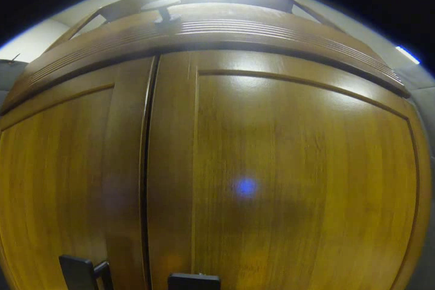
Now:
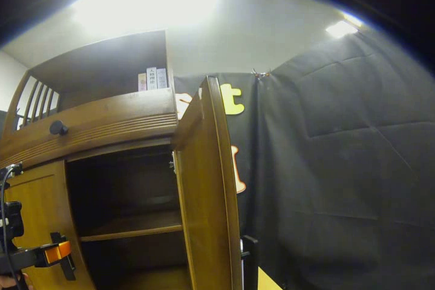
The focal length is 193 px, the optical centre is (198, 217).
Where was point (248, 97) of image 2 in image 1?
hidden
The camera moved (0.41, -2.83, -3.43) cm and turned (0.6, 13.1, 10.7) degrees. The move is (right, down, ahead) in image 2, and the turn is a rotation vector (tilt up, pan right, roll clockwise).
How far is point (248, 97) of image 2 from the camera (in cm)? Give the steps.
In image 1: hidden, so can't triangulate
Estimated depth ≈ 91.8 cm
